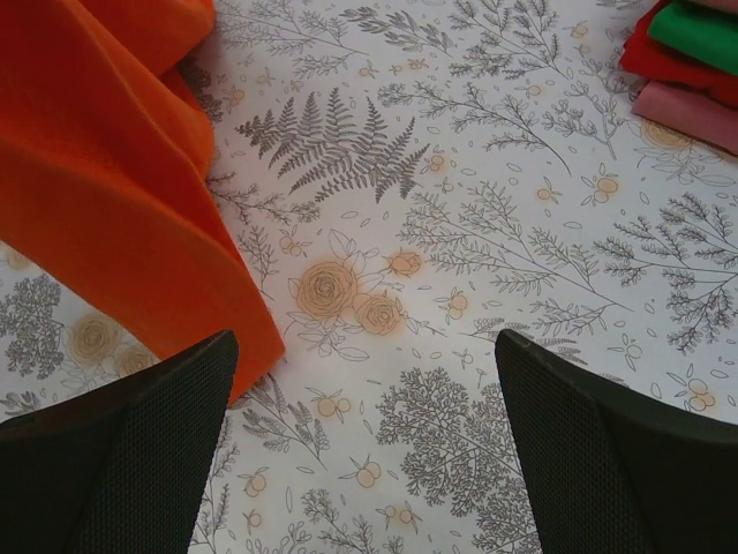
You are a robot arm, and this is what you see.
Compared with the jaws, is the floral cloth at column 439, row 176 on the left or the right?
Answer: right
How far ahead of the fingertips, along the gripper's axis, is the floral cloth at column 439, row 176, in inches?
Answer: 7.4
